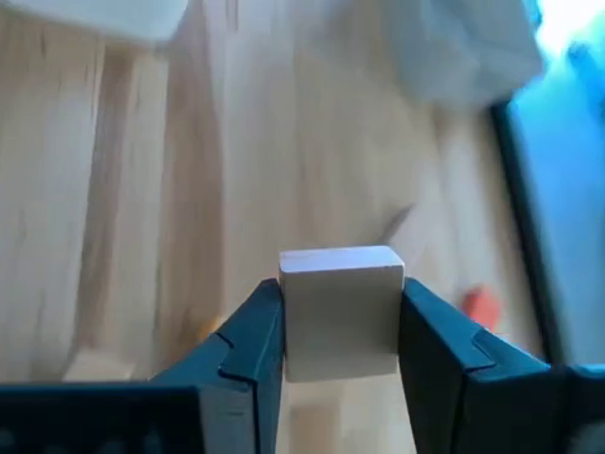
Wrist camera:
- distance camera to the plain wood cube seen at (x=340, y=309) (metres): 0.10
- distance camera to the point at (x=112, y=220) (metres): 0.26
- distance camera to the point at (x=285, y=117) (metres): 0.35
- distance camera to the point at (x=69, y=259) (metres): 0.24
- distance camera to the point at (x=19, y=33) (metres): 0.26
- distance camera to the point at (x=604, y=318) (metres): 2.05
- measured distance the plain wood cube seen at (x=340, y=309) to the point at (x=285, y=117) (metres): 0.27
